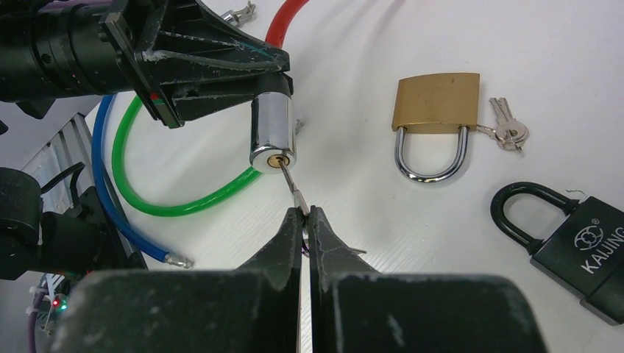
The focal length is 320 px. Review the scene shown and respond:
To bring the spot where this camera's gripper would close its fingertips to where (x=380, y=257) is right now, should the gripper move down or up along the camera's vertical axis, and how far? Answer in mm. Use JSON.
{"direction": "down", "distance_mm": 45}

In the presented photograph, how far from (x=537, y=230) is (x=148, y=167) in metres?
0.421

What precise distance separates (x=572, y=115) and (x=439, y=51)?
0.125m

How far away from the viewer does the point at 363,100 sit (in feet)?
1.038

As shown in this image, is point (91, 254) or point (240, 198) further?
point (91, 254)

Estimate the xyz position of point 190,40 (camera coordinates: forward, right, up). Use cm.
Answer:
(19.3, -7.3, 8.4)

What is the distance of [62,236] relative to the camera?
32.8 centimetres

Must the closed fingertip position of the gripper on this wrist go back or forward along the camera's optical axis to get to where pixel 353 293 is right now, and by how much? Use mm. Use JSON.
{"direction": "back", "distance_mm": 116}

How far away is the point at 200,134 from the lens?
1.306 feet

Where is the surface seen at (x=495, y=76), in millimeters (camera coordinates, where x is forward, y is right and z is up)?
(269, 158, 87)

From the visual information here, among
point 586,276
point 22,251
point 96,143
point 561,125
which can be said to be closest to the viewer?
point 586,276

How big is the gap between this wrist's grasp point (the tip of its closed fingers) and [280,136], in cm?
4.5

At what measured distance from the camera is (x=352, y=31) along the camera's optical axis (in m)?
0.363

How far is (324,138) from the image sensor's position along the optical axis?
0.316 meters

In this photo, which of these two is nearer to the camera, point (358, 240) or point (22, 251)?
point (358, 240)

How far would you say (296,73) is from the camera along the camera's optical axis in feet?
1.218

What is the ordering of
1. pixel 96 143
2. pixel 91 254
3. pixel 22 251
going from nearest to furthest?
1. pixel 22 251
2. pixel 91 254
3. pixel 96 143

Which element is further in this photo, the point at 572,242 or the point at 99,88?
the point at 99,88

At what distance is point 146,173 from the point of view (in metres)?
0.412

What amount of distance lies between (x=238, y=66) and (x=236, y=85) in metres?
0.017

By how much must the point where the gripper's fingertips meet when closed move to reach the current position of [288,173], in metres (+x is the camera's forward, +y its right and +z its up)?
(0.023, -0.011, 0.019)

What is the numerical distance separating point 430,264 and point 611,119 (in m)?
0.162

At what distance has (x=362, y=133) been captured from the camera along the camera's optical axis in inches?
11.83

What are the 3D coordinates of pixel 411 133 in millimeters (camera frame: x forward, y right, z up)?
(278, 89, 39)

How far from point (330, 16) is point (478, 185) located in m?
0.274

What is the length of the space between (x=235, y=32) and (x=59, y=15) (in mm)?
106

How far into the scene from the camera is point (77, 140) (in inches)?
20.64
